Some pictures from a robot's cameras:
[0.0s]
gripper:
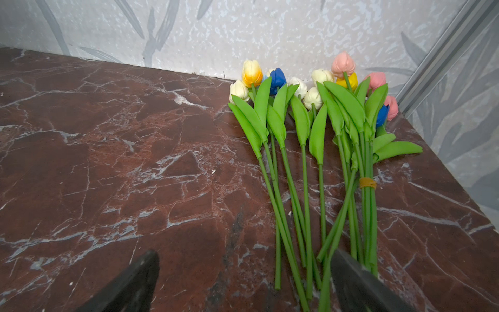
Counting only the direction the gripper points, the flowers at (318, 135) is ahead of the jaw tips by 182 millimetres.
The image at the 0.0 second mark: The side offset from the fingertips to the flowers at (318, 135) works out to 114 millimetres to the right.
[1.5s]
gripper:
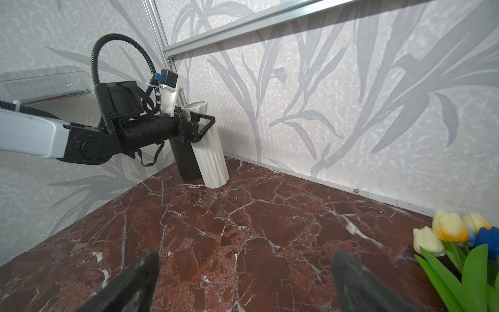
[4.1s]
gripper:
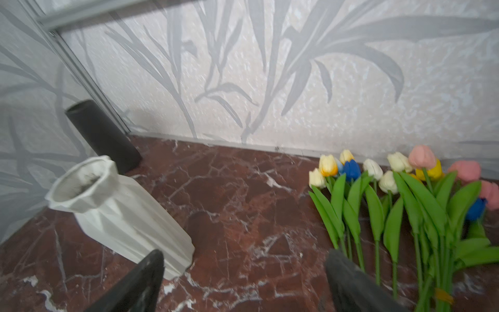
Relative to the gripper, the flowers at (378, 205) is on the right.
